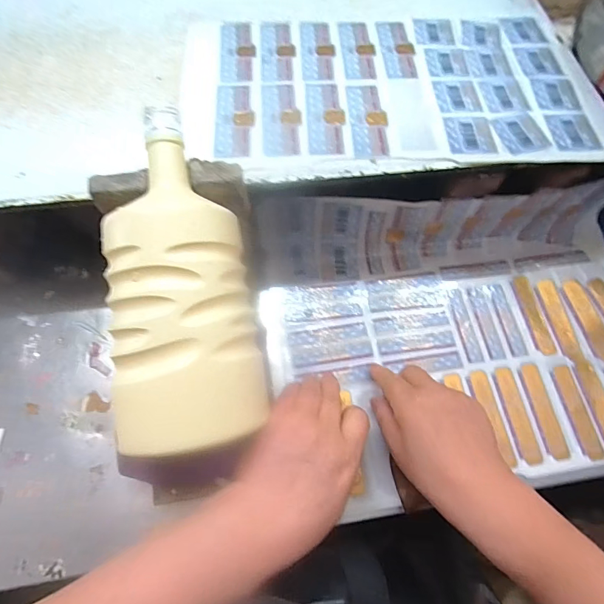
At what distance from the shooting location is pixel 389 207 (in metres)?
0.42

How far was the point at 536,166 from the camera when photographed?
0.36m

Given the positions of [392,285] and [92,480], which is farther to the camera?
[392,285]

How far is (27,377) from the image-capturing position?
1.303 ft

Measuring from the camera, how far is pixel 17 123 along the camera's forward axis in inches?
14.59

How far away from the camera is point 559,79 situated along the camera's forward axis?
0.40 m

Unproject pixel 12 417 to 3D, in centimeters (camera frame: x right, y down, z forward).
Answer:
(-27.8, 11.1, 38.0)

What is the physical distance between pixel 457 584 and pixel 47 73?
0.61 metres

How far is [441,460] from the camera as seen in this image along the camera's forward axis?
0.30 meters

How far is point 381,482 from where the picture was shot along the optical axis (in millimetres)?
361

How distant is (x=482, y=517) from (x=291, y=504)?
0.14 metres

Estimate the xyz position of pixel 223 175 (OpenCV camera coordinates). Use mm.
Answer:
(-61, -99, 309)

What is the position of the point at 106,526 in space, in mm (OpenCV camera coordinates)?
(-172, 197, 347)

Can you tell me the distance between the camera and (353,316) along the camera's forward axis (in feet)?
1.41

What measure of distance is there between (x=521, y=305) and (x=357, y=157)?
0.26 m

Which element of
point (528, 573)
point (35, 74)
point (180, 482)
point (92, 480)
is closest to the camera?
point (528, 573)

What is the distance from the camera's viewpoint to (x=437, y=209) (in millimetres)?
408

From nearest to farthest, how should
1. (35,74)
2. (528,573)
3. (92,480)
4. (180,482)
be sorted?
(528,573)
(180,482)
(92,480)
(35,74)

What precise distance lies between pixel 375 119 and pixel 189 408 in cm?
30.6

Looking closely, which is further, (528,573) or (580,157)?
(580,157)

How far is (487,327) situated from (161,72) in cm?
43.5

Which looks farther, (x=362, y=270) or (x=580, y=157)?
(x=362, y=270)

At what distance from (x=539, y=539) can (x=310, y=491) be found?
16.1cm
